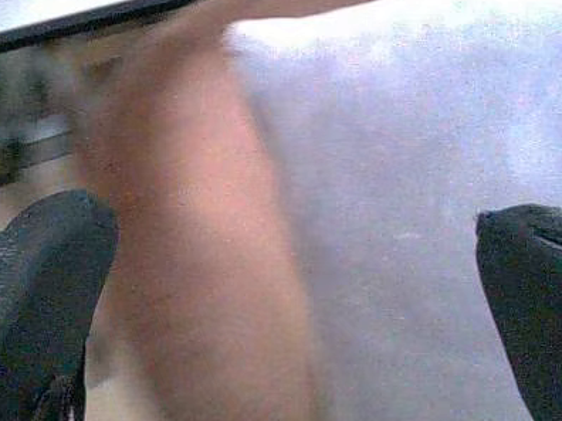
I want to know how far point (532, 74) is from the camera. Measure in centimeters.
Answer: The camera is 27.8 centimeters from point (532, 74).
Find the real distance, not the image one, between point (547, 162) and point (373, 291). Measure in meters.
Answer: Somewhere around 0.108 meters.
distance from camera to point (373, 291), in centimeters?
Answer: It's 32.0 centimeters away.
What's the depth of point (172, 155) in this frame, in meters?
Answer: Point (172, 155) sits about 0.469 meters away.
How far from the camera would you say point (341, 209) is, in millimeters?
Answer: I'd say 315 millimeters.
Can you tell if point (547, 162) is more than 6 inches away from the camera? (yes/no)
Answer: yes
